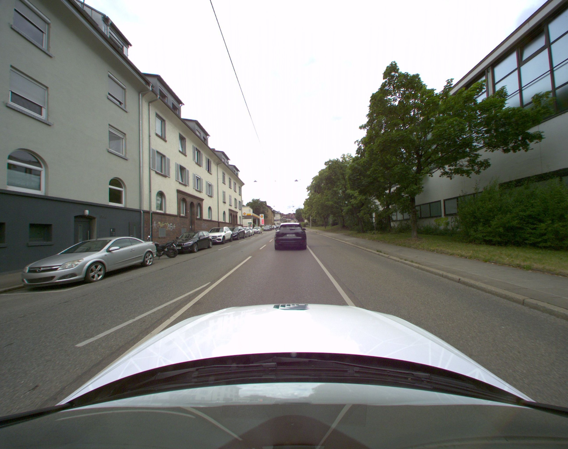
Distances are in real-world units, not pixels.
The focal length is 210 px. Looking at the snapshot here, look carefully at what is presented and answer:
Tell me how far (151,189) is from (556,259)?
21.0 meters

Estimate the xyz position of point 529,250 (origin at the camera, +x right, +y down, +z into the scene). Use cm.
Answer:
(852, 95, 750)

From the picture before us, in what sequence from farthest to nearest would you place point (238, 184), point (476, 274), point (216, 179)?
point (238, 184), point (216, 179), point (476, 274)

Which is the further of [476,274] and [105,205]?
[105,205]

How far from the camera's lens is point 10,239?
7963 mm

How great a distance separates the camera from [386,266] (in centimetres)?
752

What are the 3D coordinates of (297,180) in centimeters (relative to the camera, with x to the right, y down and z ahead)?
(142, -621, 3126)

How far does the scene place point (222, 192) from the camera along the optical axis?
33291 mm

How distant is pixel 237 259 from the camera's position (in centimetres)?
1004

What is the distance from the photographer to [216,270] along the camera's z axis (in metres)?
7.42

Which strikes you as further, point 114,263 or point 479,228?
point 479,228

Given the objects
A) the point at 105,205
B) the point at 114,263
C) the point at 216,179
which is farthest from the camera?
the point at 216,179

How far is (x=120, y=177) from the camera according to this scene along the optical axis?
43.6 feet

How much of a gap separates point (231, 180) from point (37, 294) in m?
34.2

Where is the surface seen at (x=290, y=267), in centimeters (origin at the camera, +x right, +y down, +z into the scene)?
(9, 155, 754)

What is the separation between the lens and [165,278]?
6636mm

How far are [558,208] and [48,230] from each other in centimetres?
2074

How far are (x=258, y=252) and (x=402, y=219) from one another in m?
18.1

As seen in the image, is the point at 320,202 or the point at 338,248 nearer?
the point at 338,248

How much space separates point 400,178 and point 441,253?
4423 millimetres

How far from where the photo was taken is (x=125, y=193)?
45.0 ft

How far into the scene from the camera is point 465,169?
14.1 m

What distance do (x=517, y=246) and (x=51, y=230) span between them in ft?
65.8
